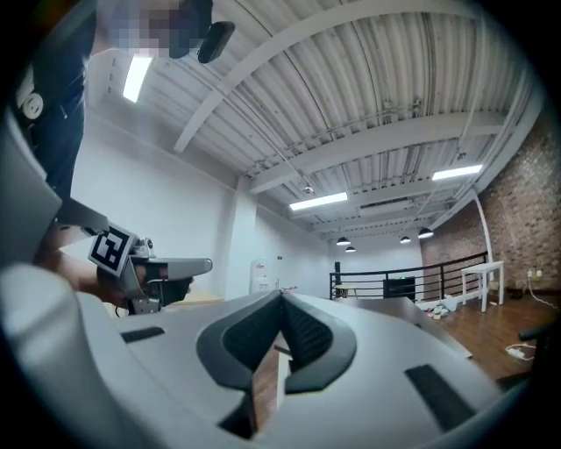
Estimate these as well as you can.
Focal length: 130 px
From the camera, the point at x=316, y=183 is more distant than the point at x=204, y=231 by 0.86 meters.
From the lens, the point at x=400, y=172 is about 2.17 meters away.
The point at x=288, y=281 and the point at x=316, y=183 sit about 2.76 meters from each other.
